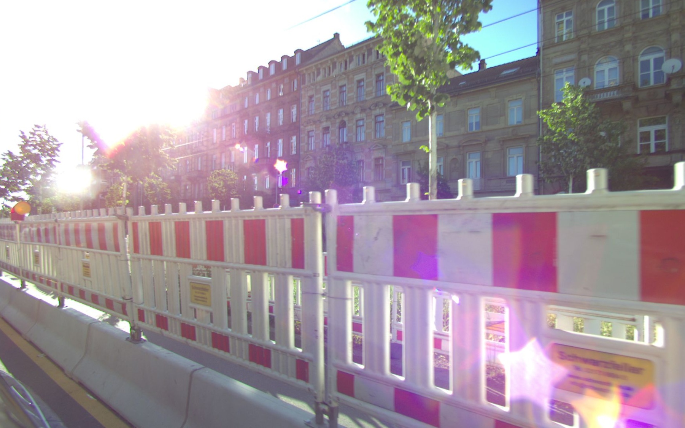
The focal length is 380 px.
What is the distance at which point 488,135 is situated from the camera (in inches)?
1128

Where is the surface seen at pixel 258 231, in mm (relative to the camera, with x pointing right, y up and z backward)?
(-10262, -2121, -46460)

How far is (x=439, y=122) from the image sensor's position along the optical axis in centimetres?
483

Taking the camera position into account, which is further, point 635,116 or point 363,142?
point 363,142

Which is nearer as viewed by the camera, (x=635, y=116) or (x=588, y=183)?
(x=588, y=183)

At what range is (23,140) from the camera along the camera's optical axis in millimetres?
17138

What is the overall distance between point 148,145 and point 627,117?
85.2ft

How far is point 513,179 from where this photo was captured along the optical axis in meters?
27.3

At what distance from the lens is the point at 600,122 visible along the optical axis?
12024 millimetres

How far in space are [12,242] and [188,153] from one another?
183ft

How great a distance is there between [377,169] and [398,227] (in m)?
5.94

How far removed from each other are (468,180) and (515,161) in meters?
3.64

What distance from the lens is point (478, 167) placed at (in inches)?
1163

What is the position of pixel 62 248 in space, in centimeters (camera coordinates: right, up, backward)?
(-324, -38, -434)

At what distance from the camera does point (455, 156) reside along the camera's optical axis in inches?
1192

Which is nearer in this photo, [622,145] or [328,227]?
[622,145]

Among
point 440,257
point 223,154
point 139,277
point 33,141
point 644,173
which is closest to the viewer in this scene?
point 139,277

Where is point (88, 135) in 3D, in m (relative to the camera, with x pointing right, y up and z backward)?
(-7.03, 2.12, -10.41)

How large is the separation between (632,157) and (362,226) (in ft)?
71.0

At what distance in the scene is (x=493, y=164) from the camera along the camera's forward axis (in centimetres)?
2832

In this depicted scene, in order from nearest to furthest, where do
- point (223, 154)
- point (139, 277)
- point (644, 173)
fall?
point (139, 277) → point (644, 173) → point (223, 154)

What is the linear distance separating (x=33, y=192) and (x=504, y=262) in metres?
20.4

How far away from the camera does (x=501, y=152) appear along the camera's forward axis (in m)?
27.9
